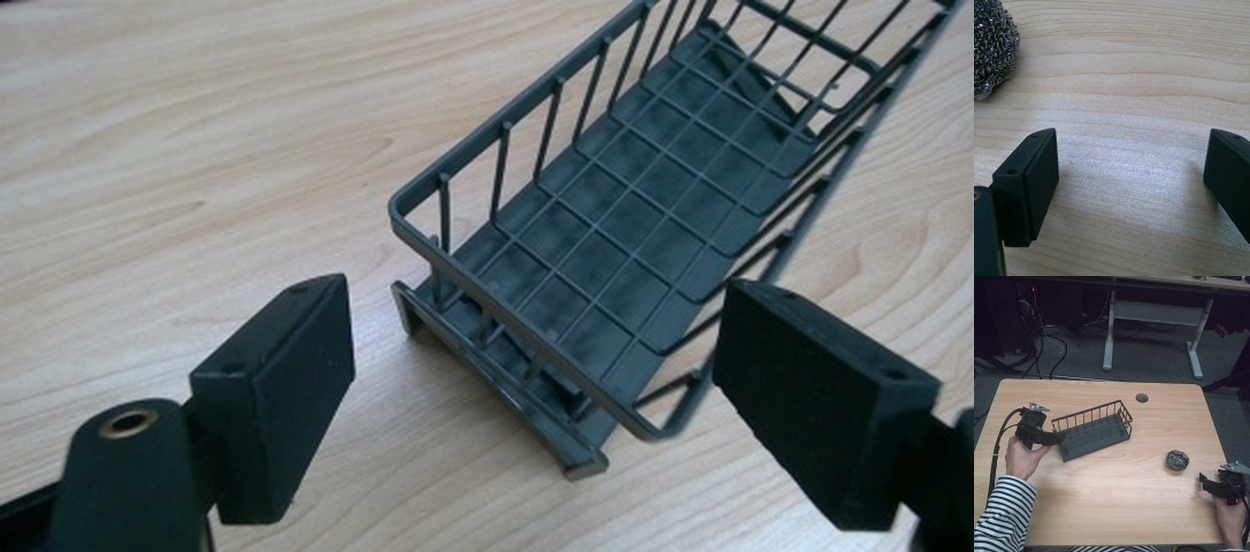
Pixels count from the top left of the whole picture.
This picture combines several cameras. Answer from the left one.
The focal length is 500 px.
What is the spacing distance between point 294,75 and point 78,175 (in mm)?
119

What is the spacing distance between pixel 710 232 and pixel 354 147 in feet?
0.619

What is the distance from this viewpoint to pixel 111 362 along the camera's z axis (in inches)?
8.15

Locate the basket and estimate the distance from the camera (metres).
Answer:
(641, 231), 0.246 metres

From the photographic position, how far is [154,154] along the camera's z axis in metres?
0.252

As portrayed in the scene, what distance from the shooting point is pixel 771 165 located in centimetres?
25.7

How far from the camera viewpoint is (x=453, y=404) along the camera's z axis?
211 mm

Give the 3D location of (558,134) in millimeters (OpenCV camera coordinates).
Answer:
(40, -79, 279)

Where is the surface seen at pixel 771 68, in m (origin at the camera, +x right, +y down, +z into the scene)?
(0.182, -0.134, 0.318)

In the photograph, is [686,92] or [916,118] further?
[916,118]

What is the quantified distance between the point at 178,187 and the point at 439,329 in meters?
0.162

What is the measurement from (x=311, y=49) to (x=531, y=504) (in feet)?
0.892

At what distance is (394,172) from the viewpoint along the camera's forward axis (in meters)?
0.260

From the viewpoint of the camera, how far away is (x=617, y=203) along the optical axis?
0.249 metres

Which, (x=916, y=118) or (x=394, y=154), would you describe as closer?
(x=394, y=154)

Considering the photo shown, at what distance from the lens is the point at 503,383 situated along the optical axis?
18.5cm

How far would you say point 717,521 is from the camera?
0.200 meters

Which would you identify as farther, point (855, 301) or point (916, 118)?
point (916, 118)
